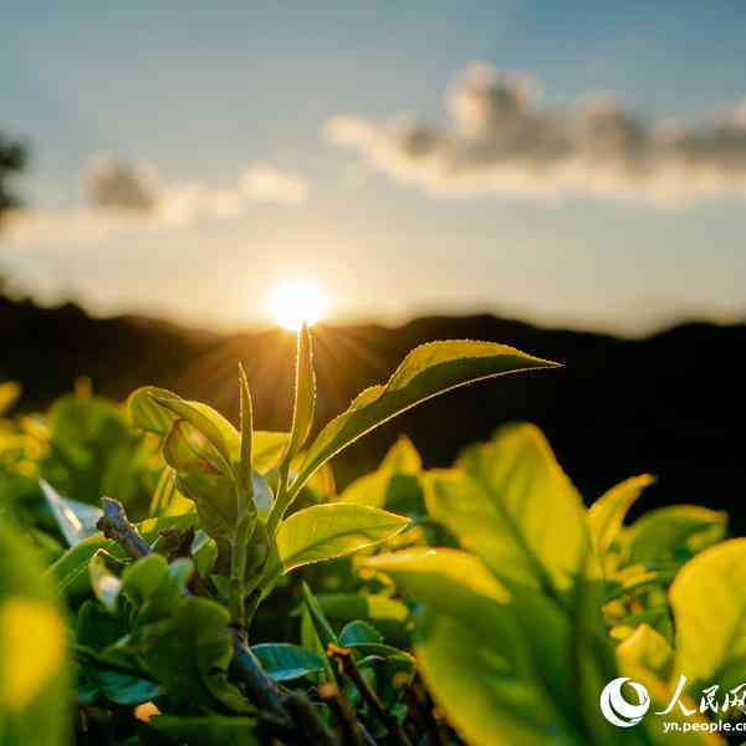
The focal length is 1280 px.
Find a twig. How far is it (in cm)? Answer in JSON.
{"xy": [239, 637], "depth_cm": 25.8}
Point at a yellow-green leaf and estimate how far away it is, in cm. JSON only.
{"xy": [514, 510], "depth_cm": 22.3}
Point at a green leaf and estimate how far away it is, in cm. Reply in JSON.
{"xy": [413, 389], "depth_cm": 27.3}
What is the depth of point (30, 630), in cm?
17.5
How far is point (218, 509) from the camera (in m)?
0.285
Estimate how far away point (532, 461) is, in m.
0.217
